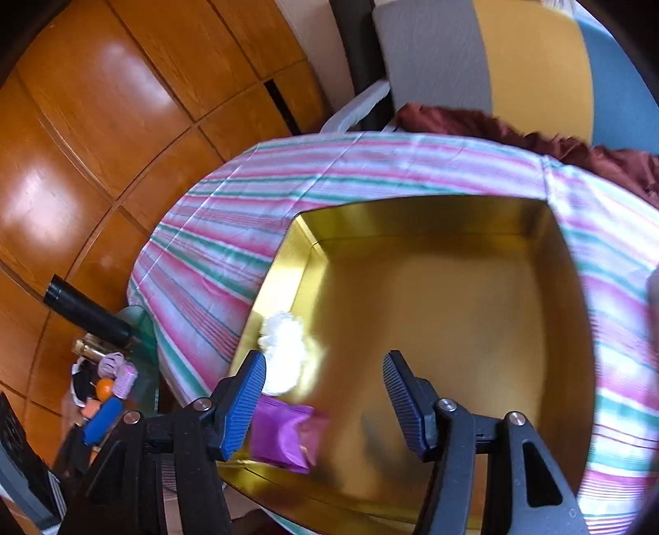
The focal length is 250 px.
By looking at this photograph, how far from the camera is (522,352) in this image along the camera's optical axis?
154 mm

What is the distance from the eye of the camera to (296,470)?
164mm

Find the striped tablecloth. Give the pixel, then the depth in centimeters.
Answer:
(231, 222), 43.9 centimeters

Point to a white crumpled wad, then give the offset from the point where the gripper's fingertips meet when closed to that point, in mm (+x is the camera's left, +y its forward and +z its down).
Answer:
(284, 350), offset (34, 78, 17)

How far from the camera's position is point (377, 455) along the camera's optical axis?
16.2 cm

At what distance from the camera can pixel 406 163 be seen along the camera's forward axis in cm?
33.4

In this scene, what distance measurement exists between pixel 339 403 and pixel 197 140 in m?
0.921

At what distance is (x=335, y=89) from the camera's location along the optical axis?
1047 mm

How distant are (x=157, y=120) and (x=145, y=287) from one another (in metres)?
0.568

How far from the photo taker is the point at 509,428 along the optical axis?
0.183 ft

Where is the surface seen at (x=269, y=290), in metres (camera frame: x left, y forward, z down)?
(0.053, 0.241, 0.003)

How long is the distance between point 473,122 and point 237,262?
518mm

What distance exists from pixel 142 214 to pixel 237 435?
830mm

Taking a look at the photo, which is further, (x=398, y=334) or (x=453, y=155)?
(x=453, y=155)

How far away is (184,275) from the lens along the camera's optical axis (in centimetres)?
41.3

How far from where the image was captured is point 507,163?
0.850 ft

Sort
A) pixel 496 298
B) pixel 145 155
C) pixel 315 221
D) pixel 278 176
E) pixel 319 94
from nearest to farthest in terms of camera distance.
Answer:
pixel 496 298 → pixel 315 221 → pixel 278 176 → pixel 145 155 → pixel 319 94

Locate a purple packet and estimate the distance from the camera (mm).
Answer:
[284, 436], 167 mm

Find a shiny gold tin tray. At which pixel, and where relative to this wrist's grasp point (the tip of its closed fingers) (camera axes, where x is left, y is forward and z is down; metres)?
[514, 230], offset (-0.193, 0.070, -0.095)

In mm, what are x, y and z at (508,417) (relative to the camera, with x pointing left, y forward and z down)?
(-63, 61, 45)

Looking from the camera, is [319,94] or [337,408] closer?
[337,408]
